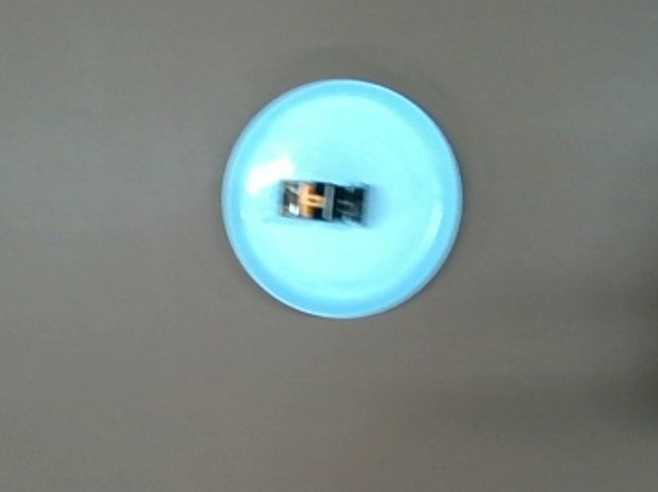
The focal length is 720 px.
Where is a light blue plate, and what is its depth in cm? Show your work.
Location: (349, 133)
Edge pixels: (258, 114), (427, 283)
Apparent span = sqrt((427 - 258)**2 + (283 - 114)**2) = 239 px
True span ~ 18.8 cm
Depth = focal length * true span / apparent span = 720 * 18.8 / 239 = 56.6 cm
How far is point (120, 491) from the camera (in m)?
0.64
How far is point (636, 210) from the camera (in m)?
0.56
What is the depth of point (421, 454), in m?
0.61
